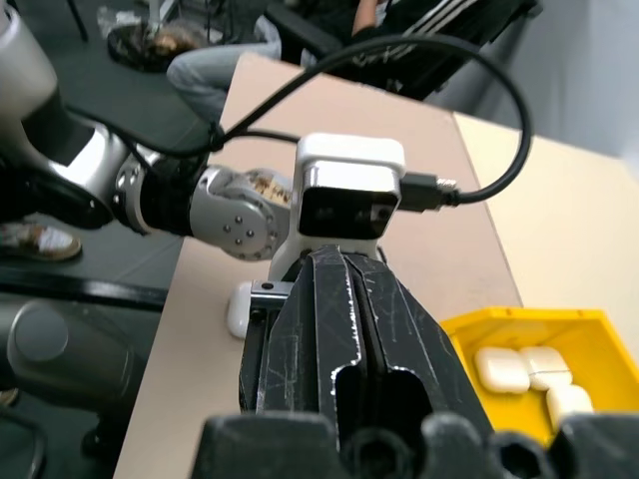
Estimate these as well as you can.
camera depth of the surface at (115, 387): 45.0 cm
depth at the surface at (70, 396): 41.4 cm
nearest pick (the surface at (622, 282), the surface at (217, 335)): the surface at (217, 335)
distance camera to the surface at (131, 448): 26.4 cm
